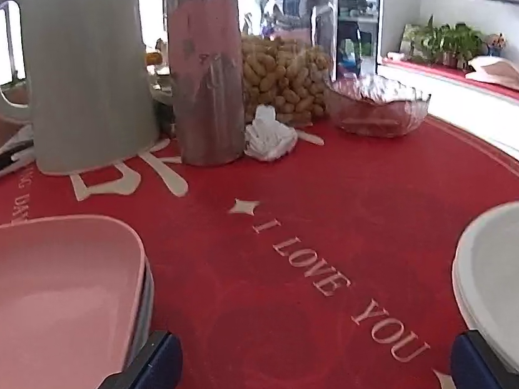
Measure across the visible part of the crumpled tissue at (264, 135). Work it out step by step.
True size ≈ 4.6 cm
Edge pixels: (250, 123), (286, 154)
Size in the image = √((286 − 250)² + (154 − 123)²) = 48 px
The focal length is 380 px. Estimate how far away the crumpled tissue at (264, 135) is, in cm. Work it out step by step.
Distance = focal length × true size ÷ size in the image = 380 × 4.6 ÷ 48 = 36.4 cm
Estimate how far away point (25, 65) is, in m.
0.290
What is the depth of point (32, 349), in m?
0.138
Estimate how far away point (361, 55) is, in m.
2.289
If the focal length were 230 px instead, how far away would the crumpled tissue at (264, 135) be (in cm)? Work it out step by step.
Distance = focal length × true size ÷ size in the image = 230 × 4.6 ÷ 48 = 22.0 cm
